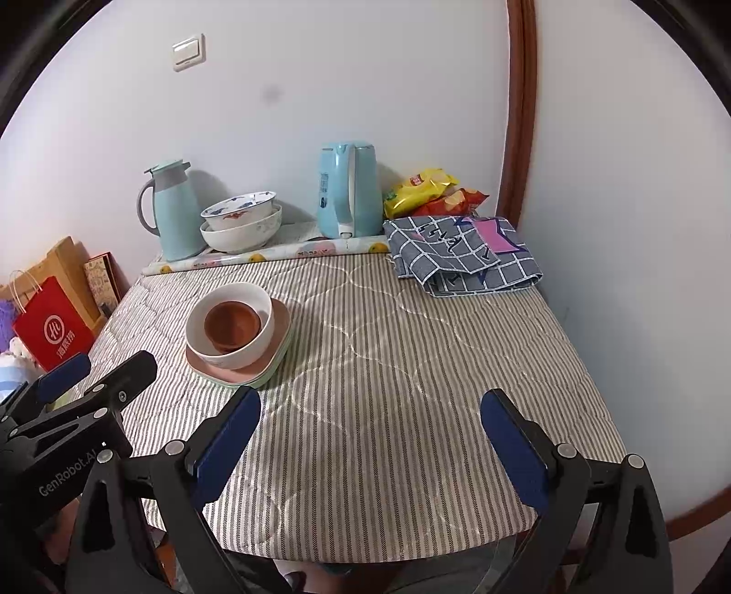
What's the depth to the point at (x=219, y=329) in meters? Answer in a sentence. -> From where the picture was taken, the point at (x=219, y=329) is about 0.319 m away.
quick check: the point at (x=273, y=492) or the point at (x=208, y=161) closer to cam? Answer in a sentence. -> Between the point at (x=273, y=492) and the point at (x=208, y=161), the one closer to the camera is the point at (x=273, y=492).
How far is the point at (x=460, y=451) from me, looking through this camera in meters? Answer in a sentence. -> The camera's distance to the point at (x=460, y=451) comes out to 0.268 m.
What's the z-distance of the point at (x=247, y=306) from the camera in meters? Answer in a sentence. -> The point at (x=247, y=306) appears at a camera distance of 0.343 m.
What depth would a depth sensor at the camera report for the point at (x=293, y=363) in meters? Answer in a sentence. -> The point at (x=293, y=363) lies at roughly 0.360 m from the camera.
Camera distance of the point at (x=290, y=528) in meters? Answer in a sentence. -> The distance from the camera to the point at (x=290, y=528) is 0.205 m.
